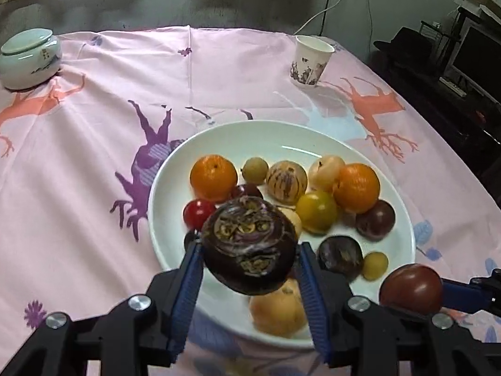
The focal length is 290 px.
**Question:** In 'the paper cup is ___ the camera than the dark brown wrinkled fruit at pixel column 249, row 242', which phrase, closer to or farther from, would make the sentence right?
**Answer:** farther from

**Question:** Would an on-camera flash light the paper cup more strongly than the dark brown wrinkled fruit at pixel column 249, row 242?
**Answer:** no

